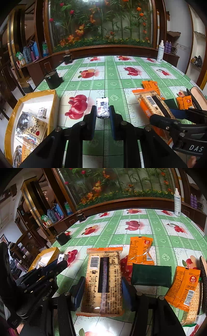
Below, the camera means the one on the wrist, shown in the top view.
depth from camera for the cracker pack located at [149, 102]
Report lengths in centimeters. 12.3 cm.
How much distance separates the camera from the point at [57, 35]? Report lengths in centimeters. The depth is 96.0 cm.
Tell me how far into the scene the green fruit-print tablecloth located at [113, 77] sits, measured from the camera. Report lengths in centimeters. 31.7 cm or so.
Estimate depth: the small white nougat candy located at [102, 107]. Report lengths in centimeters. It's 11.7 cm away.
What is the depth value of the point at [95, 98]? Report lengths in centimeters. Roughly 23.2 cm.
